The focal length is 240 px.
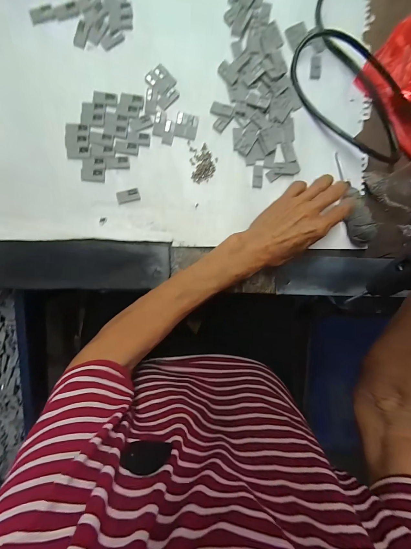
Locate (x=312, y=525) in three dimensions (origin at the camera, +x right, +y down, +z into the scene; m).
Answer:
(0.074, 0.173, 0.167)

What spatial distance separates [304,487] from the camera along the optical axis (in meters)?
0.194

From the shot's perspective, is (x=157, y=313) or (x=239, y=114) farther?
(x=239, y=114)

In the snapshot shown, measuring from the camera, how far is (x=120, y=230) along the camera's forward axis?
0.985ft

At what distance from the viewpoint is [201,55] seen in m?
0.310

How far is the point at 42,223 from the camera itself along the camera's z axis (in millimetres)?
291

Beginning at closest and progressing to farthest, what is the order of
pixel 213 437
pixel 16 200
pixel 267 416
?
pixel 213 437 → pixel 267 416 → pixel 16 200

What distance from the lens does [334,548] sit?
15.7 cm

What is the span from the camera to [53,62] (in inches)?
11.55

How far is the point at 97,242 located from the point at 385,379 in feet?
1.178

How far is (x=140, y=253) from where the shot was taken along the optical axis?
295 millimetres

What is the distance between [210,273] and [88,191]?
0.184 meters

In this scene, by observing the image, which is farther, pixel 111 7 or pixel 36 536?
pixel 111 7

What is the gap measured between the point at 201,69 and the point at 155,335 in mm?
333

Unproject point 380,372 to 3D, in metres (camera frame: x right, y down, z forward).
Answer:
(0.195, 0.109, 0.270)

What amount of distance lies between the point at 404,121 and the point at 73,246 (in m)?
0.467

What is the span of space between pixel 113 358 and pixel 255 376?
17.7 cm

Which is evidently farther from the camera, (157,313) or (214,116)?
(214,116)

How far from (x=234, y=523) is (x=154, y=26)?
499 millimetres

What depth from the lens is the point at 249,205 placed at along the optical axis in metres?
0.310

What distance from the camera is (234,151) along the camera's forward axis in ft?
1.025

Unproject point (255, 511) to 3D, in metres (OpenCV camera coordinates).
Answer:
(0.034, 0.162, 0.165)

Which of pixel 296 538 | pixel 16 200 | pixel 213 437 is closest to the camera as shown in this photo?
pixel 296 538
